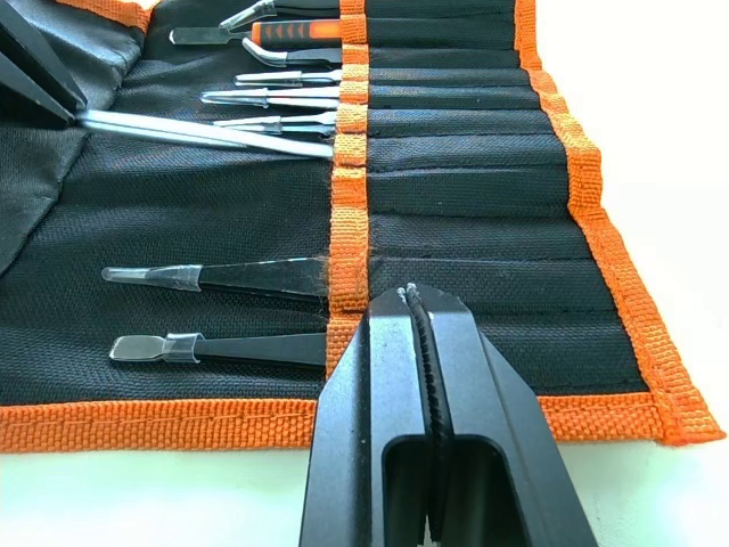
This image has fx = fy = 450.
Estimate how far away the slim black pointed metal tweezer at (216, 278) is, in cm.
11.6
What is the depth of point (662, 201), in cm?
13.7
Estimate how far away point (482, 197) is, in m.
0.125
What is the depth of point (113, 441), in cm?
9.2
